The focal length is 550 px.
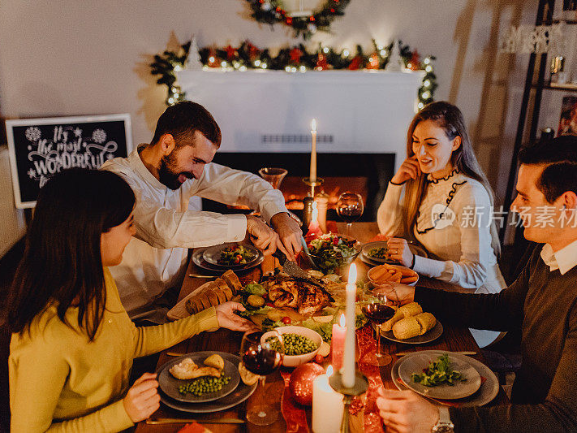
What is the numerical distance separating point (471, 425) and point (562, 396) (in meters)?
0.23

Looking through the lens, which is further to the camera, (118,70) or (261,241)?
(118,70)

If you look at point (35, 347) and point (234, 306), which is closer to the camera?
point (35, 347)

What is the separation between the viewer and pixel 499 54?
13.3 feet

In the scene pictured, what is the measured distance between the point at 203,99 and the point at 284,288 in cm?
251

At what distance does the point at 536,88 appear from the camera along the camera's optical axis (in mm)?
3770

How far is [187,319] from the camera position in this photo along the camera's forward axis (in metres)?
1.57

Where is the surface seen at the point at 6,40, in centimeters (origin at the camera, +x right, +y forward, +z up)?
(-197, 381, 123)

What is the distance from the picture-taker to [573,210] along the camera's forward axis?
1367 millimetres

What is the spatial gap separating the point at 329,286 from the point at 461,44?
113 inches

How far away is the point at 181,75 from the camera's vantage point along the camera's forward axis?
3.81m

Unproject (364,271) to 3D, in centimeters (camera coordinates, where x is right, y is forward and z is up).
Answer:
(28, 202, -20)

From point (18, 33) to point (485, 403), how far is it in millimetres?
3848

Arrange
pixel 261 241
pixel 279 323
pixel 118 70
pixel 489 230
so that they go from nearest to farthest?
pixel 279 323 < pixel 261 241 < pixel 489 230 < pixel 118 70

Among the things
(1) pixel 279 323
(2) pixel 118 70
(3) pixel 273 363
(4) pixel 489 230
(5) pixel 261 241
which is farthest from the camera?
(2) pixel 118 70

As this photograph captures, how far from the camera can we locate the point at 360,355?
145 cm

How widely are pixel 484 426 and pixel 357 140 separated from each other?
10.1 ft

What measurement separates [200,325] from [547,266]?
987 mm

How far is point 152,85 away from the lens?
4.00 m

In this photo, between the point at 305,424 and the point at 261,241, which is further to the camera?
the point at 261,241

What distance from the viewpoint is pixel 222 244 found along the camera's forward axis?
7.22ft

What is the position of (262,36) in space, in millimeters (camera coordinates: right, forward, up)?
(-186, 3921, 1286)

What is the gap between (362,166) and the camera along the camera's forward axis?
4143 mm
